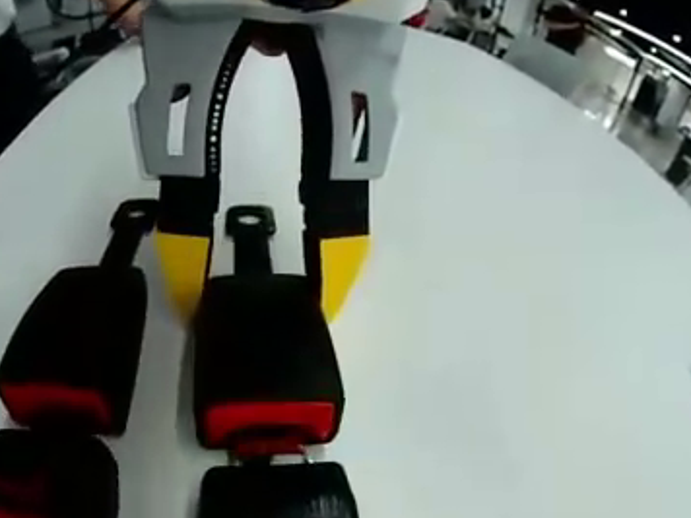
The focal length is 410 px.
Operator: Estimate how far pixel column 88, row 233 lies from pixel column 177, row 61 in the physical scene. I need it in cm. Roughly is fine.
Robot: ~15 cm
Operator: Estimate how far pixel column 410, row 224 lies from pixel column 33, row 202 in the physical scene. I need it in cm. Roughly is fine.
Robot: ~26 cm
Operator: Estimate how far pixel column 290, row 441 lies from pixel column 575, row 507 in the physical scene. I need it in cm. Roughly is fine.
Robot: ~14 cm
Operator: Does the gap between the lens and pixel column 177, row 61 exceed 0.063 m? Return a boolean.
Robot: True
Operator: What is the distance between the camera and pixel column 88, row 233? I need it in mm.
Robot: Roughly 212 mm from the viewpoint.
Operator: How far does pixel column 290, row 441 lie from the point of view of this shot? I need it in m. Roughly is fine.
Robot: Around 0.13 m.
